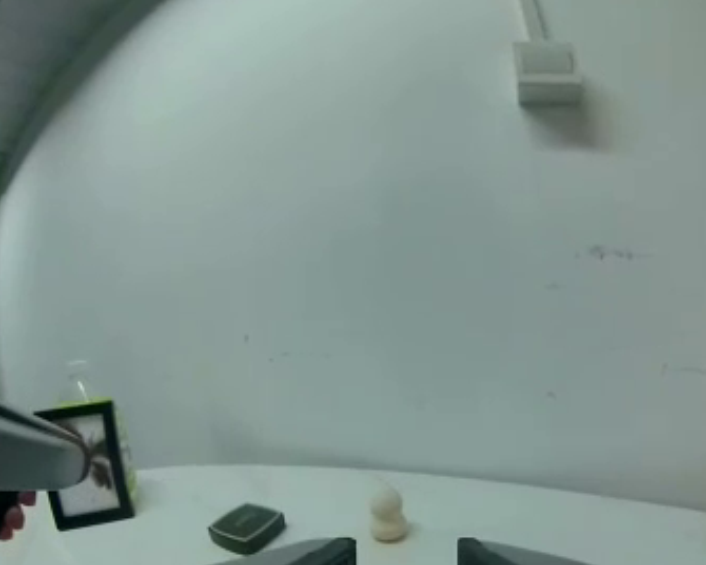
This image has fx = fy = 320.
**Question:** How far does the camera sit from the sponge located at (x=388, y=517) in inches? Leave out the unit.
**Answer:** 10.2

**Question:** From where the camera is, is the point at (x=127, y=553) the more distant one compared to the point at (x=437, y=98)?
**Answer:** Nope

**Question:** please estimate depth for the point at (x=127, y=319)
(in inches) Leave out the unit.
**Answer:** 31.4

